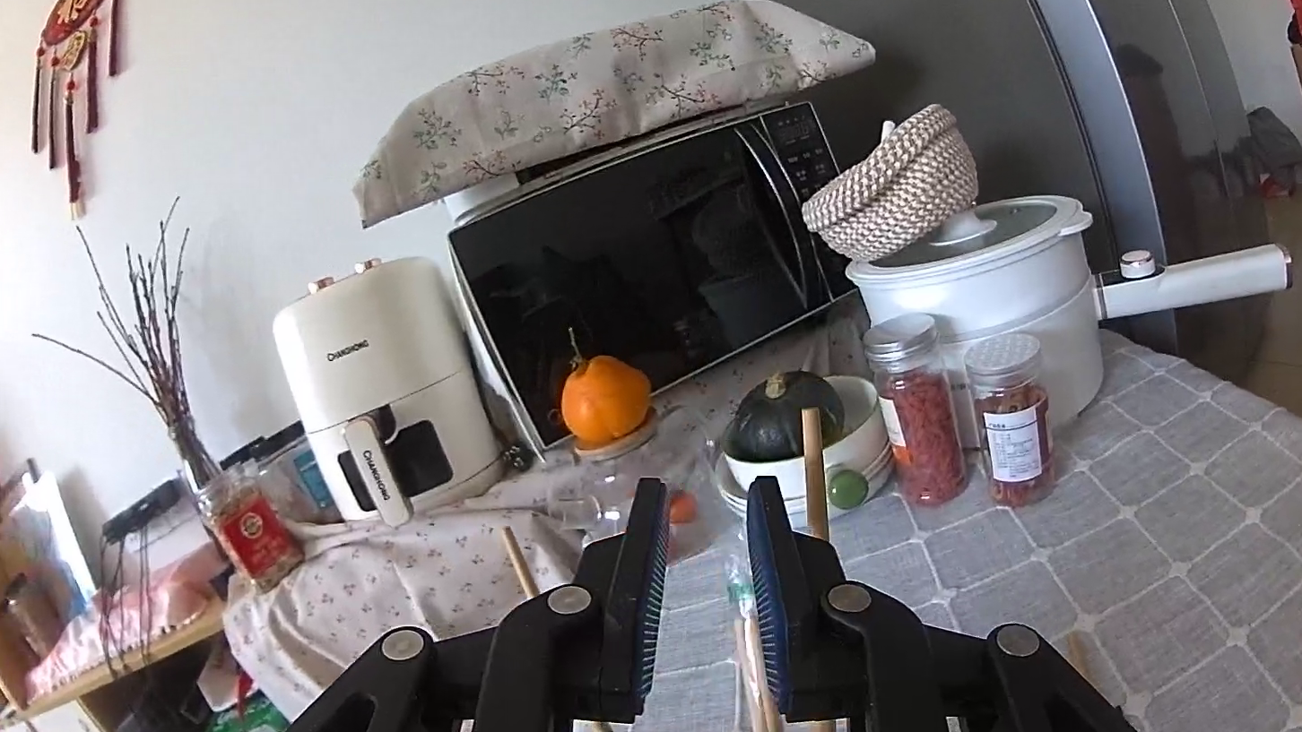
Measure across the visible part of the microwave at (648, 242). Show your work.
Physical span ≈ 25.9 cm
Endpoints: (617, 144), (691, 375)
Span in the image = √((691 - 617)² + (375 - 144)²) = 243 px
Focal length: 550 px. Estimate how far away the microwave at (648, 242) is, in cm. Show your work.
Distance = focal length × physical span / span in the image = 550 × 25.9 / 243 = 58.6 cm
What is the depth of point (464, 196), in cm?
48.2
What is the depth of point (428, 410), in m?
0.55
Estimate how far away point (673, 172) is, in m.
0.56
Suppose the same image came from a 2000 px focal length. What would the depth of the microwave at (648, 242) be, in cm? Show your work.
Distance = focal length × physical span / span in the image = 2000 × 25.9 / 243 = 213.2 cm
